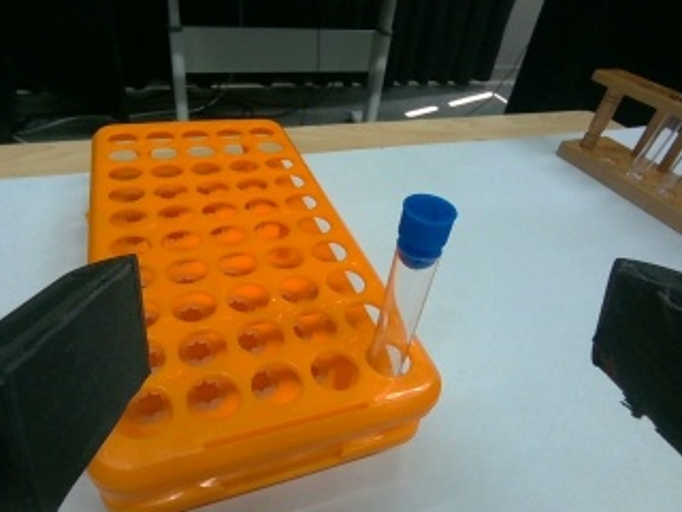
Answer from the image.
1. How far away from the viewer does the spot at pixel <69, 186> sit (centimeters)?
32.3 centimeters
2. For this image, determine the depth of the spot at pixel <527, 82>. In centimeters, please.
146.1 centimeters
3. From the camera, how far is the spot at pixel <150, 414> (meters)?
0.153 meters
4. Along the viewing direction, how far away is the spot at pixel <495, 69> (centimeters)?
265.7 centimeters
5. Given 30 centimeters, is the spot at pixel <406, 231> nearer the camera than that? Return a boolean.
True
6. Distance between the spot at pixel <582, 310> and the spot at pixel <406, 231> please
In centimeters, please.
20.6 centimeters
